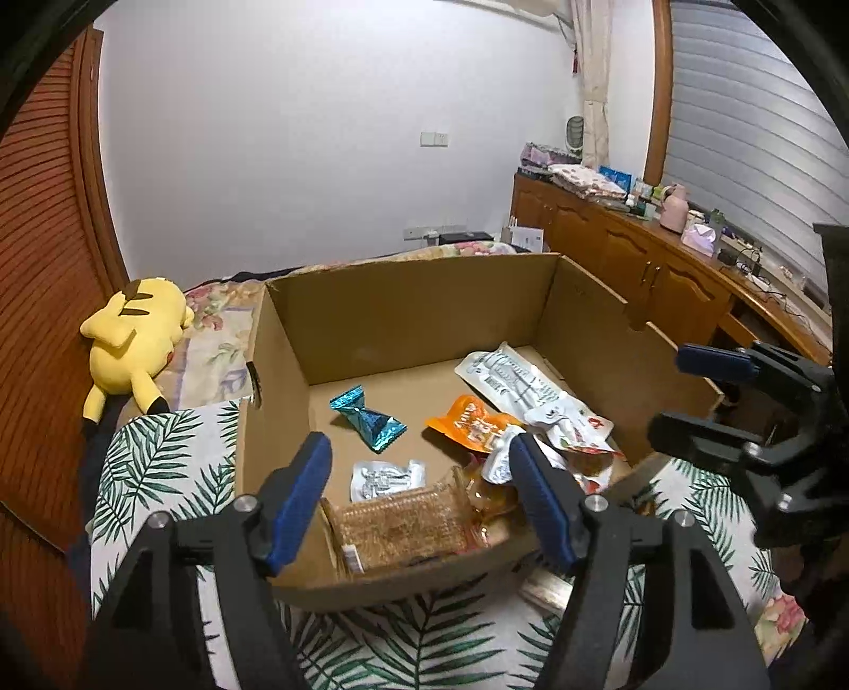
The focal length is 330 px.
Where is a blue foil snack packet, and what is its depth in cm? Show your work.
Location: (378, 430)
Opposite edges: (344, 393), (392, 441)
Size in the image = √((392 - 344)² + (441 - 393)²) = 68 px
Real size ≈ 6.1 cm
Distance = focal length × real size / size in the image = 330 × 6.1 / 68 = 29.6 cm
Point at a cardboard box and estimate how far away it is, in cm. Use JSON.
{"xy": [387, 327], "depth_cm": 31.4}
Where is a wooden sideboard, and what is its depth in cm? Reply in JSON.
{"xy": [700, 300], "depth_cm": 93.5}
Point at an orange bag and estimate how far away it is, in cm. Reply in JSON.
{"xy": [467, 422], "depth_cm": 28.4}
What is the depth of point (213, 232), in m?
1.481
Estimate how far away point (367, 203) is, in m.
1.745
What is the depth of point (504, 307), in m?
0.345
